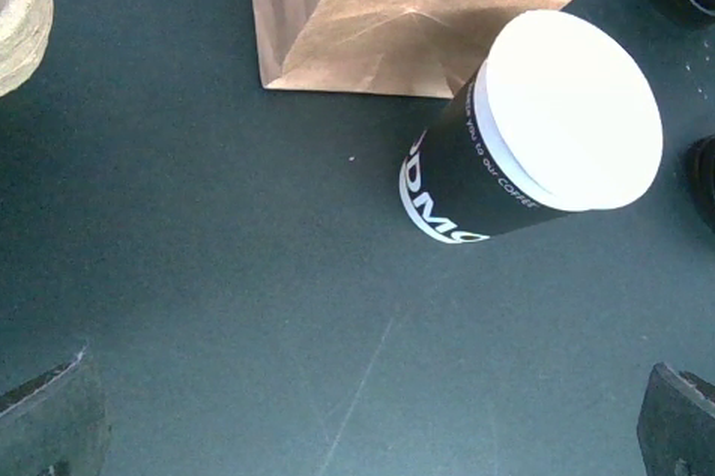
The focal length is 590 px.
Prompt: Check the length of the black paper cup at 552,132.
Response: Around 11.3 centimetres.

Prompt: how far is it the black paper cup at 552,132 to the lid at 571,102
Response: Around 1.8 centimetres.

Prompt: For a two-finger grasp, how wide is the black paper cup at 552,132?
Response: Around 7.7 centimetres.

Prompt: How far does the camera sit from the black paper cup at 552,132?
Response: Around 23.0 centimetres.

